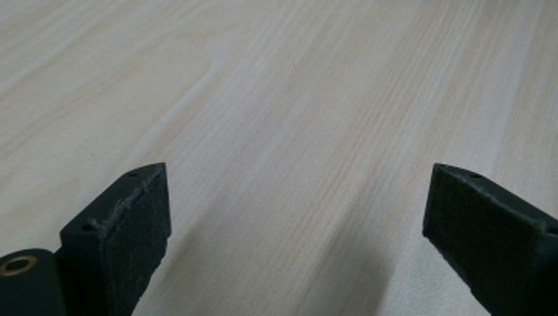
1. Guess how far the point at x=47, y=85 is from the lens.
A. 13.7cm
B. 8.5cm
A. 13.7cm
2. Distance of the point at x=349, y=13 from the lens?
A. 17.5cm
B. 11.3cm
A. 17.5cm
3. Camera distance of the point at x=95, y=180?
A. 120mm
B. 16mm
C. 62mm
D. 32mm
A. 120mm
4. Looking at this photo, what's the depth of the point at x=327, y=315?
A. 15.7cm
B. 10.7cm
B. 10.7cm
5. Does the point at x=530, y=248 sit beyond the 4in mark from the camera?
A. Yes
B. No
B. No
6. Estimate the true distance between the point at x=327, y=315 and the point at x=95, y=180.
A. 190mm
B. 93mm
B. 93mm
